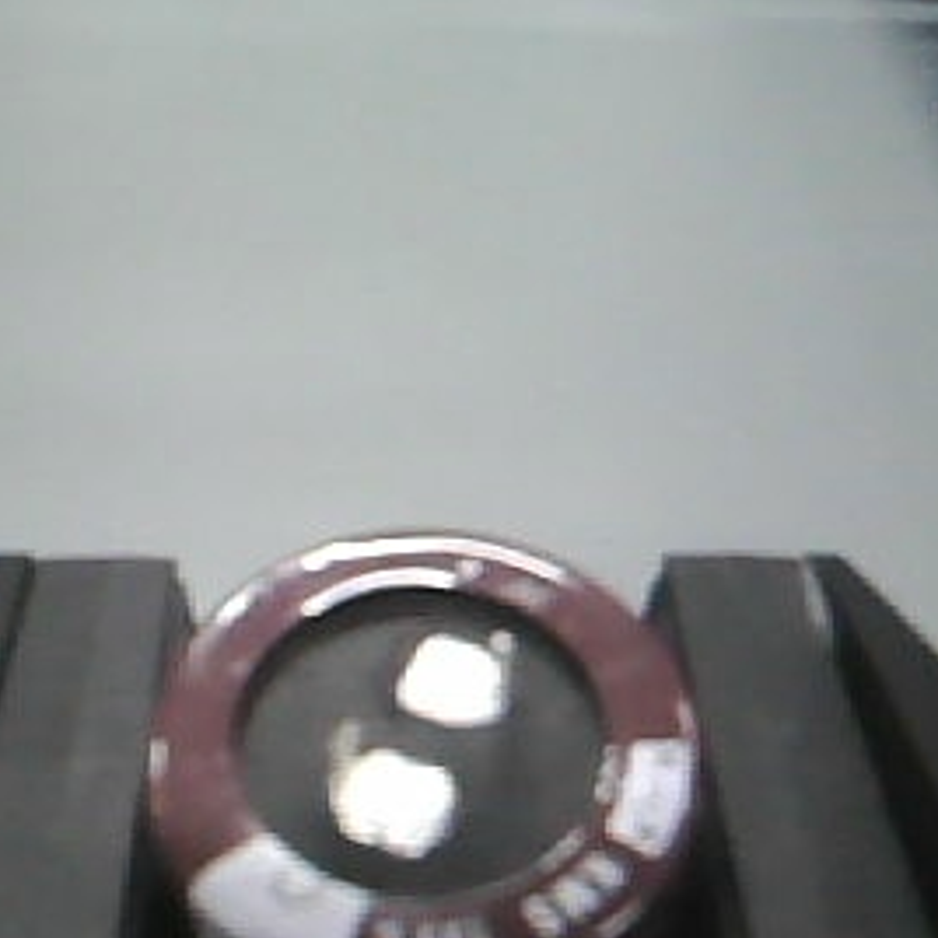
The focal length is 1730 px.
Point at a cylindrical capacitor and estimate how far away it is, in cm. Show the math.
Location: (428, 743)
Opposite edges: (155, 822), (687, 822)
Size in pixels = 687 − 155 = 532 px
True size ≈ 3.2 cm
Distance from the camera = focal length × true size / size in pixels = 1730 × 3.2 / 532 = 10.4 cm
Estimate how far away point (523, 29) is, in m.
2.165
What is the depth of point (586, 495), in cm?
154.1
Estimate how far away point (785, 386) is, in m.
1.669
